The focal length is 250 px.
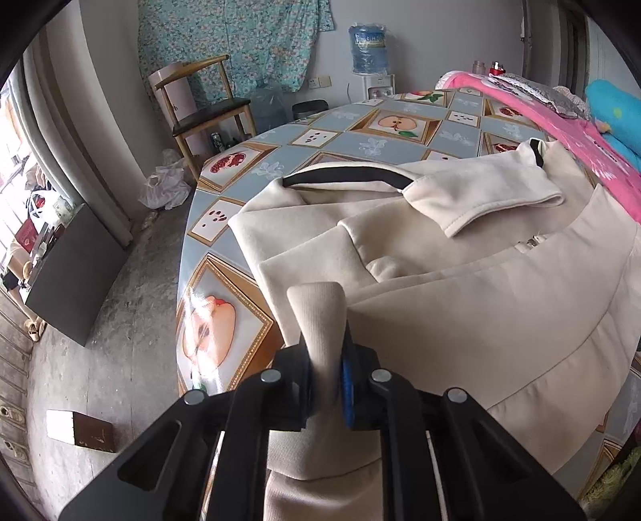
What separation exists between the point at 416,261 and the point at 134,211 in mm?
1665

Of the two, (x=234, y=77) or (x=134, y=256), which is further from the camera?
(x=234, y=77)

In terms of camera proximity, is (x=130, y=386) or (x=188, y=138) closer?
(x=130, y=386)

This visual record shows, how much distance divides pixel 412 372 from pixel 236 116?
154.8 cm

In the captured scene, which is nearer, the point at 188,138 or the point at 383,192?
the point at 383,192

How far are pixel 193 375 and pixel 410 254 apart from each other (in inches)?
7.75

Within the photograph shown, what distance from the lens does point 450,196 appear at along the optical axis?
174mm

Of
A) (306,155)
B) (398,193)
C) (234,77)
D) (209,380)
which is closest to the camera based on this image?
(209,380)

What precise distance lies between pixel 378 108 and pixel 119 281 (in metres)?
1.289

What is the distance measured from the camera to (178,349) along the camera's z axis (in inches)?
7.68

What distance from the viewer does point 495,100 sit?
1.212ft

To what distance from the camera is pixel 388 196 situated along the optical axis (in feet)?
0.701

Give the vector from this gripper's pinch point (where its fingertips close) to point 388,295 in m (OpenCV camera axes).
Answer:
(0.039, -0.020, 0.008)

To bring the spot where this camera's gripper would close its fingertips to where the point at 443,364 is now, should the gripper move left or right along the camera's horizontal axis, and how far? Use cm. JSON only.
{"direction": "right", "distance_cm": 6.5}

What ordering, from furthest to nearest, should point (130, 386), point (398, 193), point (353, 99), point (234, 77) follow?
point (353, 99)
point (234, 77)
point (130, 386)
point (398, 193)

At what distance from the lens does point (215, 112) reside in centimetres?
91.8

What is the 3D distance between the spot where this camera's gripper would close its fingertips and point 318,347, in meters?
0.040

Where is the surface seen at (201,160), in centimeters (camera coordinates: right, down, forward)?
(-80.5, -73.8, 141.4)

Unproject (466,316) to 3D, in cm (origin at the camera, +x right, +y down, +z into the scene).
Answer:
(8.7, 2.7, 12.7)

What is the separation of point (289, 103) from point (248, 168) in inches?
61.38

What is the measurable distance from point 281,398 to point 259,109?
5.664 feet

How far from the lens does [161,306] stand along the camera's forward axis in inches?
31.52

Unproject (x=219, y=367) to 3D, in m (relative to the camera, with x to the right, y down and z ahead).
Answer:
(-0.074, 0.072, 0.161)

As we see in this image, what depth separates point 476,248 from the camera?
17.1 centimetres

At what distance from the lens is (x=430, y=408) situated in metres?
0.064

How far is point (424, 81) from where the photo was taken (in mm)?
1467

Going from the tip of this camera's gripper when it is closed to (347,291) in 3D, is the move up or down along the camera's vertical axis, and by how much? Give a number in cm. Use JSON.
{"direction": "up", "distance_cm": 2.1}
